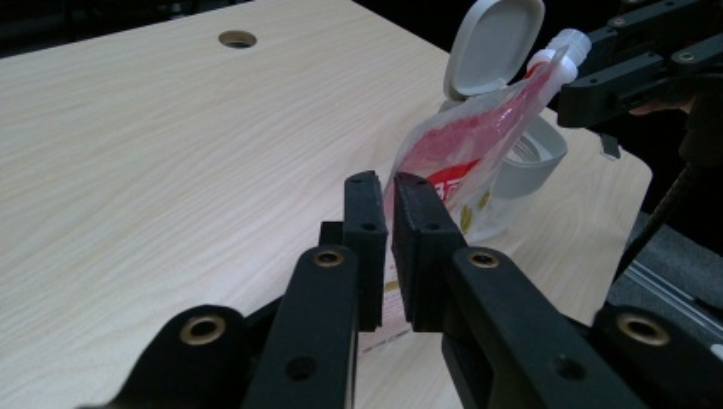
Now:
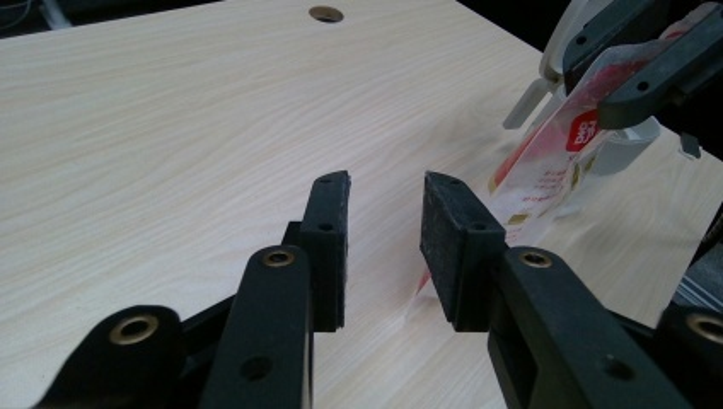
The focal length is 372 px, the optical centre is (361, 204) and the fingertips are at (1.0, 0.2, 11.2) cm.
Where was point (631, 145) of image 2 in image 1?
[542, 167]
